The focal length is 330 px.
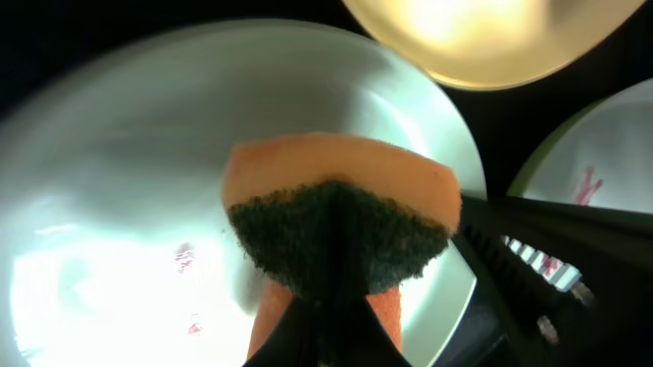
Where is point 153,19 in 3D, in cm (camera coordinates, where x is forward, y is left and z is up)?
(9.9, 5.3, 5.0)

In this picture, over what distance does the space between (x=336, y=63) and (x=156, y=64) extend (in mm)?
58

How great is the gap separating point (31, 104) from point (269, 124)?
69mm

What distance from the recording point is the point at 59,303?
0.110m

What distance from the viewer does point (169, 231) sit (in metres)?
0.119

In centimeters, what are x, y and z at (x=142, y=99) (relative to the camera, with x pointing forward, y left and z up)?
(10.1, 5.7, 2.6)

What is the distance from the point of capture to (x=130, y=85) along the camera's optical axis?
3.84 inches

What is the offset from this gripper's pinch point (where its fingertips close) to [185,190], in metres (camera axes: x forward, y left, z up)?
(0.022, 0.050, 0.032)

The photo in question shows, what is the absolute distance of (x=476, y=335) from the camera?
0.724 ft

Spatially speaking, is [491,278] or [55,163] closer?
[55,163]

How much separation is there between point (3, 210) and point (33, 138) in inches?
0.91

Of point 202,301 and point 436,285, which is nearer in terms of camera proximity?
point 202,301

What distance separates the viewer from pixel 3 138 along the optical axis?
9.1 cm

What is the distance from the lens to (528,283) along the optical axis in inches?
5.78

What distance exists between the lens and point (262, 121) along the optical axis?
12.2 centimetres

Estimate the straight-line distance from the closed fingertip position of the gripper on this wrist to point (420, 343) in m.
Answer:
0.116

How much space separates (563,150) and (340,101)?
0.451ft

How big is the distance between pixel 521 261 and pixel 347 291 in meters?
0.122

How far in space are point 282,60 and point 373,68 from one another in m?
0.034

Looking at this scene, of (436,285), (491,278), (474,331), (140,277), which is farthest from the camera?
(474,331)

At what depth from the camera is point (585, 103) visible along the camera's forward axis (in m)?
0.192

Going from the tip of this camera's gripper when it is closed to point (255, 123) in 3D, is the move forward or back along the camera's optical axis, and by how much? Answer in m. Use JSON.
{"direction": "forward", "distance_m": 0.026}

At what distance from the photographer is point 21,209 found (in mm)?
98

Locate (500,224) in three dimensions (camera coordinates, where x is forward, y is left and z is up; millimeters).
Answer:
(136, -71, -17)

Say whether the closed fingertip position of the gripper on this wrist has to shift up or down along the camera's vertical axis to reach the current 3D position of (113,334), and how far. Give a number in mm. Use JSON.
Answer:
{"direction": "down", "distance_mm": 21}

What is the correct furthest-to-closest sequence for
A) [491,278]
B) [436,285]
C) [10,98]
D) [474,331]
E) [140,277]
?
[474,331] → [436,285] → [491,278] → [140,277] → [10,98]

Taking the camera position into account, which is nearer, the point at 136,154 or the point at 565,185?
the point at 136,154
